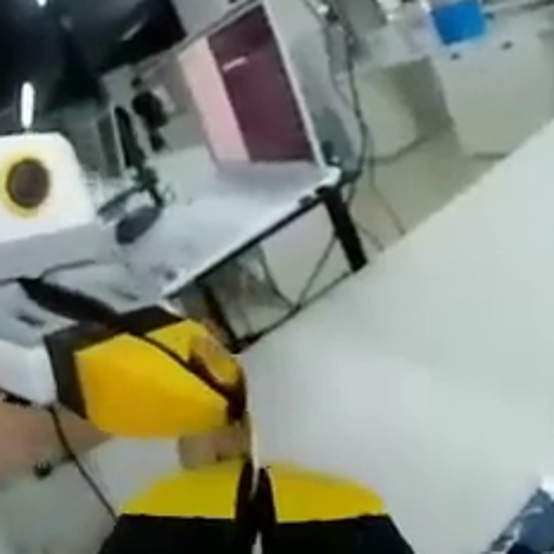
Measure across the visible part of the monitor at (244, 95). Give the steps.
Physical span ≈ 20.9 cm
Edge pixels: (219, 25), (269, 161)
Span in the image = √((269 - 219)² + (161 - 25)²) = 145 px
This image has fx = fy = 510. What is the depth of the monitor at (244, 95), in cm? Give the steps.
Distance = focal length × physical span / span in the image = 510 × 20.9 / 145 = 73.5 cm
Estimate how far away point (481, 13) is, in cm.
268.5
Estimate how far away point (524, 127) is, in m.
2.444
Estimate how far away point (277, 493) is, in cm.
9.4
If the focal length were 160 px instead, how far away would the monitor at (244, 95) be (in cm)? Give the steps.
Distance = focal length × physical span / span in the image = 160 × 20.9 / 145 = 23.1 cm
